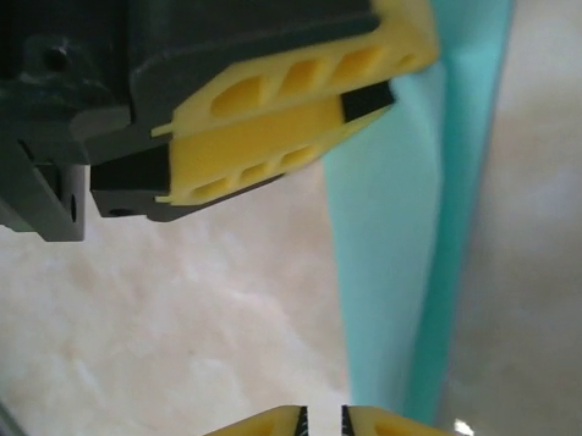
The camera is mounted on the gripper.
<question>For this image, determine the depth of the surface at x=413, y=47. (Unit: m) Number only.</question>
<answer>0.088</answer>
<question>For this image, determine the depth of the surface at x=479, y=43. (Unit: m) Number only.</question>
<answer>0.111</answer>
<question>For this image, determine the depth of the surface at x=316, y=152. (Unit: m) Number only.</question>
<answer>0.130</answer>
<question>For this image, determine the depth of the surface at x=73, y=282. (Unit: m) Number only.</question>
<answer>0.226</answer>
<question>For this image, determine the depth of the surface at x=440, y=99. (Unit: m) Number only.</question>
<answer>0.116</answer>
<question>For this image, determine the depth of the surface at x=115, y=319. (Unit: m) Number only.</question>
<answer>0.203</answer>
